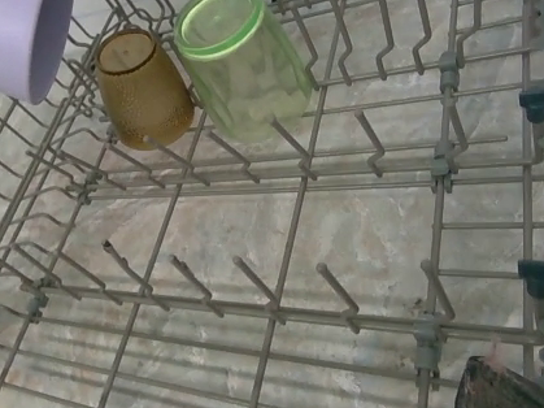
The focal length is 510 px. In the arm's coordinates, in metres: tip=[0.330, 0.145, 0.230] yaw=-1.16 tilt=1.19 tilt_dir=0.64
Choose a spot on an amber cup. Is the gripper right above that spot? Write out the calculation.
Amber cup: at (146, 86)
Going straight down, the gripper lands: below the image
Error right in the image ≈ -0.114 m
Error up in the image ≈ 0.277 m
Image right, in the arm's axes = (cos(yaw), sin(yaw)) = (cos(-1.16), sin(-1.16)) = (0.399, -0.917)
Image up, in the arm's axes = (-sin(yaw), cos(yaw)) = (0.917, 0.399)
Move = error right × image right + error up × image up = -0.114 × (0.399, -0.917) + 0.277 × (0.917, 0.399) = (0.209, 0.215) m
Target = tip + move = (0.330, 0.145) + (0.209, 0.215) = (0.539, 0.360) m
Length of the move = √(0.209² + 0.215²) = 0.300 m
Lined up (within 0.02 m)? 0.300 ≥ 0.02, so no
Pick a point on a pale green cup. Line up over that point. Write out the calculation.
Pale green cup: at (243, 59)
Going straight down, the gripper lands: below the image
Error right in the image ≈ -0.030 m
Error up in the image ≈ 0.247 m
Image right, in the arm's axes = (cos(yaw), sin(yaw)) = (cos(-1.16), sin(-1.16)) = (0.399, -0.917)
Image up, in the arm's axes = (-sin(yaw), cos(yaw)) = (0.917, 0.399)
Move = error right × image right + error up × image up = -0.030 × (0.399, -0.917) + 0.247 × (0.917, 0.399) = (0.215, 0.126) m
Target = tip + move = (0.330, 0.145) + (0.215, 0.126) = (0.545, 0.271) m
Length of the move = √(0.215² + 0.126²) = 0.249 m
Lined up already (within 0.02 m)? 0.249 ≥ 0.02, so no
